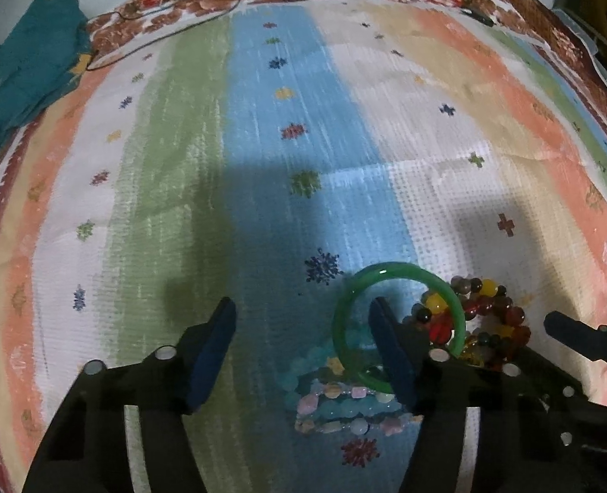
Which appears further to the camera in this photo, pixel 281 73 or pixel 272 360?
pixel 281 73

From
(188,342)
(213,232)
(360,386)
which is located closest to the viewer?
(188,342)

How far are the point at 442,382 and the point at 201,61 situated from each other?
0.368m

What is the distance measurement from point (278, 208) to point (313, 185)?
29mm

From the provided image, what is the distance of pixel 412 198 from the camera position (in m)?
0.171

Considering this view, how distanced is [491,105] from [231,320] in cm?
31.9

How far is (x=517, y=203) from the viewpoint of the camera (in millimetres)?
163

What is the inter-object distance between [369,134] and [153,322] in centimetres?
20.8

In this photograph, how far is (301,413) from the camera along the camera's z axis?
0.120 meters

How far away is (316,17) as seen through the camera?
28.9 cm

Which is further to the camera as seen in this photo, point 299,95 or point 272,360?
point 299,95

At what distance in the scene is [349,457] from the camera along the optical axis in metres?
0.116

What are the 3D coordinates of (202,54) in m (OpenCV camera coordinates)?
(-0.132, -0.247, 0.258)

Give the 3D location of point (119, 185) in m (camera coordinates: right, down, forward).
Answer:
(-0.161, -0.053, 0.188)

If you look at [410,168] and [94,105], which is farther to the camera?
[94,105]

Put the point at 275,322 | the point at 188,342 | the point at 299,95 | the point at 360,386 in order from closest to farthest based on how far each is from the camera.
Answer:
the point at 188,342, the point at 360,386, the point at 275,322, the point at 299,95

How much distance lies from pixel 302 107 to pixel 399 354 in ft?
0.675

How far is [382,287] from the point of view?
152 mm

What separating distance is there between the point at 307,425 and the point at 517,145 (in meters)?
0.294

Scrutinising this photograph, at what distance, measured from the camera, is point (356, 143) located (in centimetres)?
18.9

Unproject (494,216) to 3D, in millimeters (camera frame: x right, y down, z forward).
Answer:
(143, -21, 161)

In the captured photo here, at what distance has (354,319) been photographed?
0.147 meters

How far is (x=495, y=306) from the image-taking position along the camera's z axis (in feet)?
0.441
